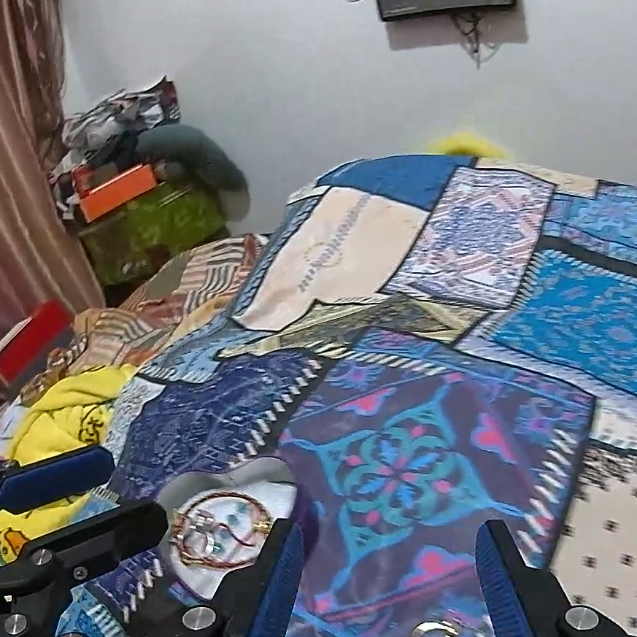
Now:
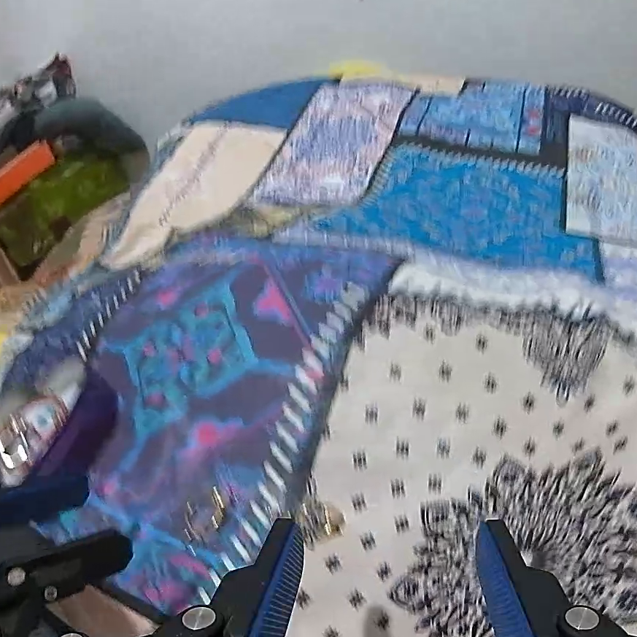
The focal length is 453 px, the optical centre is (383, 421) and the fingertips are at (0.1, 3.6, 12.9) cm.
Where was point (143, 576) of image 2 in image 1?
out of view
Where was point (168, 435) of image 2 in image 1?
[387, 557]
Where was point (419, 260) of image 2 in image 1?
[601, 397]
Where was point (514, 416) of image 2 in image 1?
out of view
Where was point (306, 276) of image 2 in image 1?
[518, 409]
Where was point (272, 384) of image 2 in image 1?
[504, 525]
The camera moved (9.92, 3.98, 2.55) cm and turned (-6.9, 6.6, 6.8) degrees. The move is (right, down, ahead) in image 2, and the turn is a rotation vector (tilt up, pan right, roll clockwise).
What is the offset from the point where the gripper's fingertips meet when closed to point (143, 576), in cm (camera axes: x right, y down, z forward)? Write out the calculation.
Same point in image 1: out of view, so can't triangulate
Depth by eye ≈ 18.5 cm
Right of the camera ≈ -11.5 cm
Down from the camera ≈ 7.4 cm
Offset = (right, down, depth) - fingertips = (-11.5, 7.4, 18.5) - (0.1, 3.6, 12.9) = (-11.6, 3.8, 5.6) cm
Would the fingertips close on that exact spot? no
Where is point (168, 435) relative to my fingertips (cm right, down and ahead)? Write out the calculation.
Same point in image 1: (387, 557)
Lens distortion: too large to triangulate
Depth by eye ≈ 22.7 cm
Right of the camera ≈ -11.7 cm
Down from the camera ≈ 0.7 cm
Offset = (right, down, depth) - fingertips = (-11.7, 0.7, 22.7) - (0.1, 3.6, 12.9) = (-11.8, -2.9, 9.8) cm
Would the fingertips close on that exact spot? no
